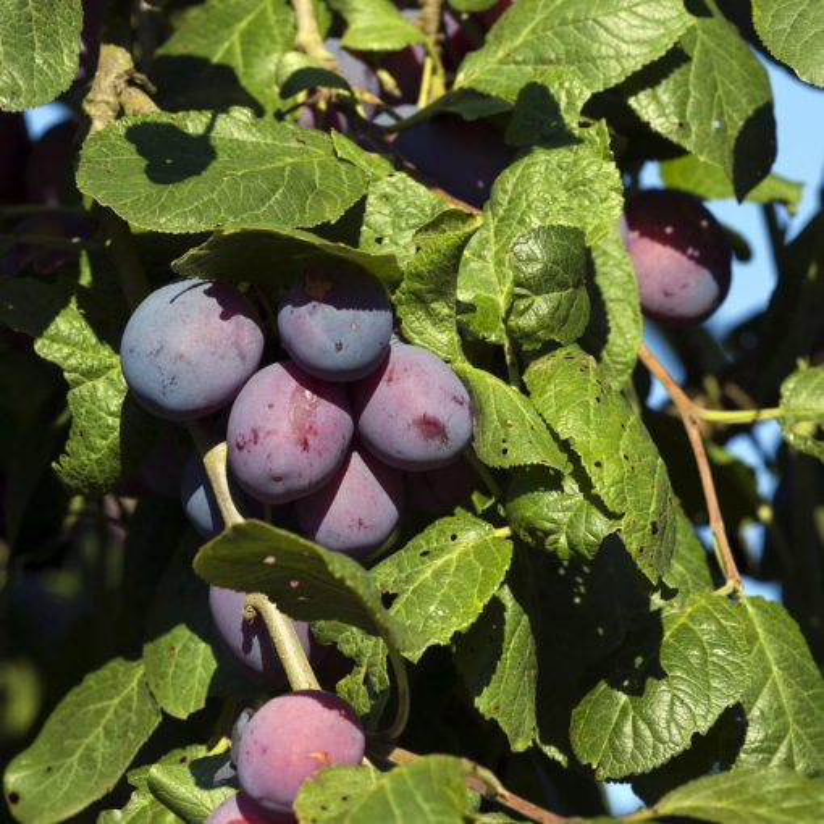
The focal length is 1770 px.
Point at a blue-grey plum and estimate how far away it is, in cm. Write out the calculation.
Pixel: (191, 348)
Endpoints: (138, 399), (246, 298)
Size in pixels = sqrt((246 - 138)^2 + (399 - 298)^2) = 148 px
Physical size: about 4.0 cm
Depth = focal length * physical size / size in pixels = 1770 * 4.0 / 148 = 47.8 cm
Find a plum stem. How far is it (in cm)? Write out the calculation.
Pixel: (256, 601)
Endpoints: (194, 420), (304, 689)
Size in pixels = sqrt((304 - 194)^2 + (689 - 420)^2) = 291 px
Physical size: about 7.7 cm
Depth = focal length * physical size / size in pixels = 1770 * 7.7 / 291 = 46.8 cm
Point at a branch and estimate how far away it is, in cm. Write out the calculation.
Pixel: (703, 467)
Endpoints: (645, 344), (739, 593)
Size in pixels = sqrt((739 - 645)^2 + (593 - 344)^2) = 266 px
Physical size: about 9.0 cm
Depth = focal length * physical size / size in pixels = 1770 * 9.0 / 266 = 59.9 cm
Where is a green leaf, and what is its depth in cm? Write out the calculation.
Pixel: (217, 172)
Endpoints: (81, 165), (365, 181)
Size in pixels = sqrt((365 - 81)^2 + (181 - 165)^2) = 284 px
Physical size: about 8.1 cm
Depth = focal length * physical size / size in pixels = 1770 * 8.1 / 284 = 50.5 cm
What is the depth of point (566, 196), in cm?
52.8
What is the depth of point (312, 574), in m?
0.43
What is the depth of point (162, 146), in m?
0.51
